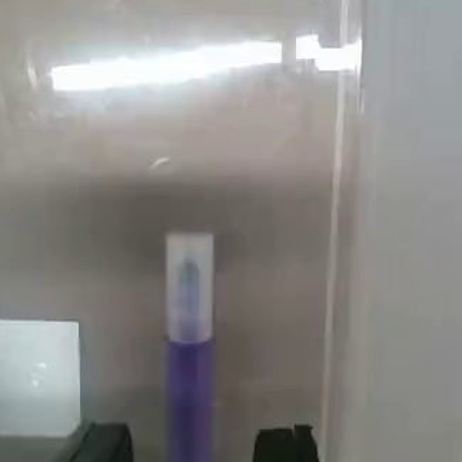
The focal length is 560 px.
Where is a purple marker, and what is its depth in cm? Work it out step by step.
Location: (188, 414)
Edges: (168, 399), (212, 399)
Apparent size = 212 - 168 = 44 px
Actual size ≈ 1.6 cm
Depth = focal length × actual size / apparent size = 560 × 1.6 / 44 = 20.4 cm
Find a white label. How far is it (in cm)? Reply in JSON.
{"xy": [29, 378], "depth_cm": 19.9}
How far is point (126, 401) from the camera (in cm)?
20.3
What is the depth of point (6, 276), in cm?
19.0
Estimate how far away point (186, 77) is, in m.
0.178
